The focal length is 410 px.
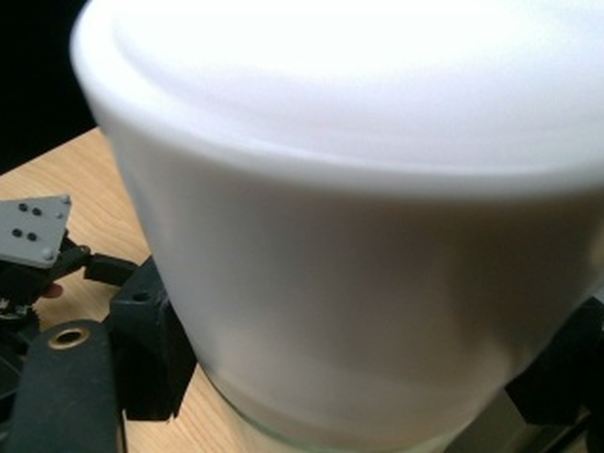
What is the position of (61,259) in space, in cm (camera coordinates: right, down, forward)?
(-16.4, 2.2, 27.7)

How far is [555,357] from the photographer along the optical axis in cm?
7.1

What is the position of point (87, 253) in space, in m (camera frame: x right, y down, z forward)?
(-0.156, 0.020, 0.297)

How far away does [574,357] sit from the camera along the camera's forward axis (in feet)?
0.231

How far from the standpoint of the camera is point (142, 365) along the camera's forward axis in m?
0.072

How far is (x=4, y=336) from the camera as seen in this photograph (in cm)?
24.7

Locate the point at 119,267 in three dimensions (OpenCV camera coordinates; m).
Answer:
(-0.139, 0.031, 0.312)

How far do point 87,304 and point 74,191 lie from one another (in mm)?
165

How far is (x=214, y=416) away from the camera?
26.0 cm

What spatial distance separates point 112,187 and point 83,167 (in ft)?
0.204

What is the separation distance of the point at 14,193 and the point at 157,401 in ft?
1.471

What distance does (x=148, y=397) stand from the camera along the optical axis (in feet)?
0.240

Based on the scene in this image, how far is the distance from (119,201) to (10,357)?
8.23 inches

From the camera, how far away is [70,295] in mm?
332

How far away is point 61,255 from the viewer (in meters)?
0.278

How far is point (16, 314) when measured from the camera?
0.252 meters

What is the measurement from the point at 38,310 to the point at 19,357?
91 mm
